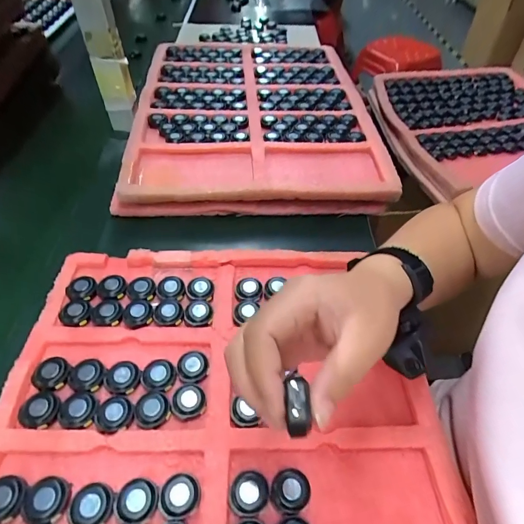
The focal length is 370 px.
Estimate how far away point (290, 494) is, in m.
0.274
